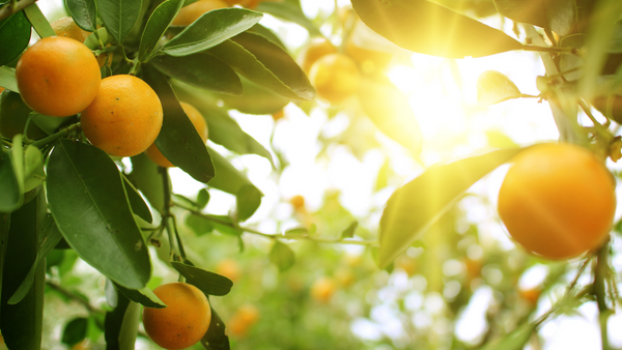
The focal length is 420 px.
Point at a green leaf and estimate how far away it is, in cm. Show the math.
Location: (96, 213)
Opposite edges: (59, 142), (136, 288)
Span in the image = sqrt((136 - 59)^2 + (288 - 142)^2) = 165 px
Physical span: about 8.3 cm
Depth = focal length * physical span / span in the image = 420 * 8.3 / 165 = 21.1 cm
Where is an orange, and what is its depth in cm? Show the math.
Location: (558, 201)
Opposite edges: (510, 168), (608, 235)
Span in the image = sqrt((608 - 510)^2 + (235 - 168)^2) = 119 px
Physical span: about 5.4 cm
Depth = focal length * physical span / span in the image = 420 * 5.4 / 119 = 19.1 cm
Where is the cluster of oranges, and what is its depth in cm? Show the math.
Location: (94, 95)
Opposite edges: (26, 52), (204, 141)
Span in the image = sqrt((204 - 26)^2 + (141 - 52)^2) = 199 px
Physical span: about 10.2 cm
Depth = focal length * physical span / span in the image = 420 * 10.2 / 199 = 21.5 cm
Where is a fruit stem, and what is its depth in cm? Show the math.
Location: (56, 136)
Opposite edges: (33, 145), (79, 124)
Span in the image = sqrt((79 - 33)^2 + (145 - 124)^2) = 51 px
Physical span: about 2.7 cm
Depth = focal length * physical span / span in the image = 420 * 2.7 / 51 = 22.2 cm
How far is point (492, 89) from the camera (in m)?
0.242
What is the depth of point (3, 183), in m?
0.189
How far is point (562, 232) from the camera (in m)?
0.191
